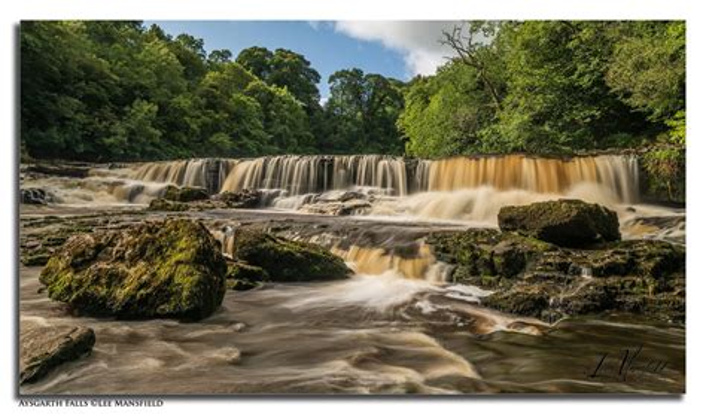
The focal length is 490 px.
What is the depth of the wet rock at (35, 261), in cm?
393.7
